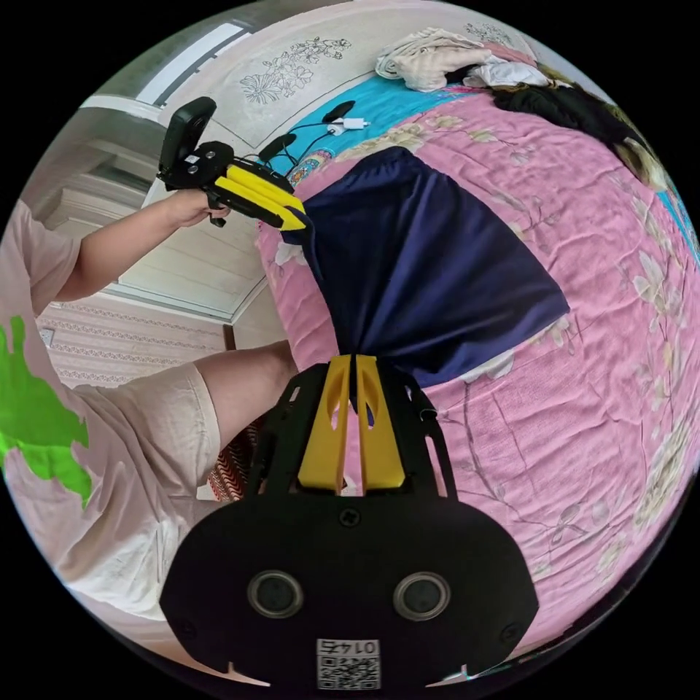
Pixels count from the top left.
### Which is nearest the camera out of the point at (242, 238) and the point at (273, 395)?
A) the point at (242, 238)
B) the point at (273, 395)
B

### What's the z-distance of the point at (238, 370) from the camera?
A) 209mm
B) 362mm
B

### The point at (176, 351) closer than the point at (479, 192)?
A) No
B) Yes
A

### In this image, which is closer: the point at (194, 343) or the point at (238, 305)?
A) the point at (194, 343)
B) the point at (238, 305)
A

